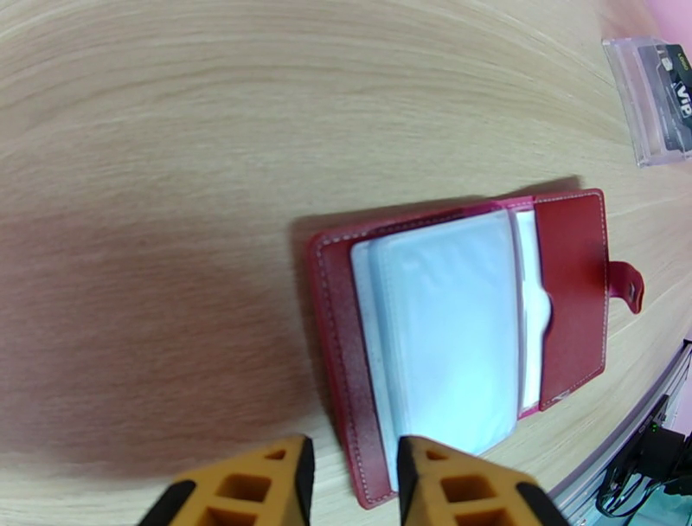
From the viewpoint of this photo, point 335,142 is 10.6 cm away.
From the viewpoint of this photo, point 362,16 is 10.4 cm away.
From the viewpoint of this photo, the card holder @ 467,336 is 12.1 cm away.
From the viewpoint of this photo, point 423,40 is 11.5 cm away.
